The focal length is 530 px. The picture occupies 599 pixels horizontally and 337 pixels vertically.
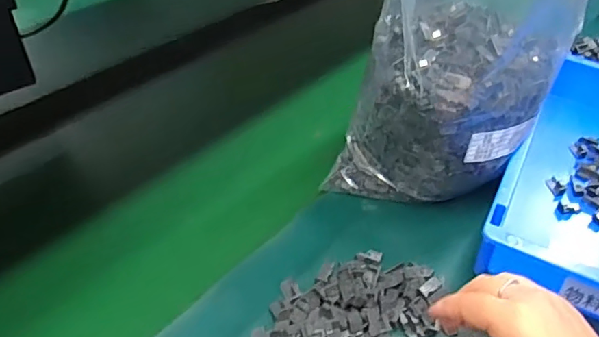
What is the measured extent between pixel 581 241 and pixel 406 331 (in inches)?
7.28

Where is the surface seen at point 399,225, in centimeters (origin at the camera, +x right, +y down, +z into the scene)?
(9.5, 5.1, 49.4)

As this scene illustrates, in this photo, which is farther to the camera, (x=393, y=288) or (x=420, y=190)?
(x=420, y=190)

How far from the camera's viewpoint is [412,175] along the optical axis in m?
0.466

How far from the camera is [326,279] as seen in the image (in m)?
0.442

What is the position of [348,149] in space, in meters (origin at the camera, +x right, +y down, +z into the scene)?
(0.050, -0.019, 0.517)

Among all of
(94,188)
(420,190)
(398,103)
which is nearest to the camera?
(398,103)

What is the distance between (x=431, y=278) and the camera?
0.434 meters

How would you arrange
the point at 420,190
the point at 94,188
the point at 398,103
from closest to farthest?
1. the point at 398,103
2. the point at 420,190
3. the point at 94,188

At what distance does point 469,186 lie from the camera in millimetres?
470

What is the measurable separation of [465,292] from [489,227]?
7.0cm

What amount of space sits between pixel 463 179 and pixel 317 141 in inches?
6.70

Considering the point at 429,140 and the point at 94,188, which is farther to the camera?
the point at 94,188

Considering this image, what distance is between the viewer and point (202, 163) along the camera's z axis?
56.6 centimetres

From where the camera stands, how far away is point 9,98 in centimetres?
89.7

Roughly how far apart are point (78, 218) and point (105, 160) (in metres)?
0.070

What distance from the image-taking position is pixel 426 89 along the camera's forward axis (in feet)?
1.286

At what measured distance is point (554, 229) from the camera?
46.6 cm

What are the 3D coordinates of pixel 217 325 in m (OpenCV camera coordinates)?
(-0.056, 0.114, 0.432)

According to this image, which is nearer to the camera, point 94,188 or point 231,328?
point 231,328

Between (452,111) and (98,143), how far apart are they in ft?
1.448

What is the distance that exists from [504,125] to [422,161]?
2.99 inches

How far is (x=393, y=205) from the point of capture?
50.7 centimetres
